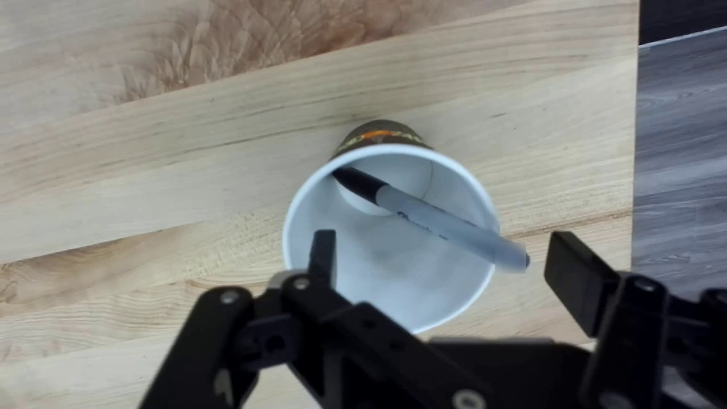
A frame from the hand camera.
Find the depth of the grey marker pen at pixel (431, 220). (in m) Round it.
Around 0.19 m.
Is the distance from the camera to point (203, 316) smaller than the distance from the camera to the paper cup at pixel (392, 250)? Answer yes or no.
Yes.
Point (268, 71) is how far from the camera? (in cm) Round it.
Around 25 cm.
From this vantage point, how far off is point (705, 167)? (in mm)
Around 1221 mm.
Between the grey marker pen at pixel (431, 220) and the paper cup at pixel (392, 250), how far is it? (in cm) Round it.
Around 6 cm.
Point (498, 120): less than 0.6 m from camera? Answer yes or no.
Yes.
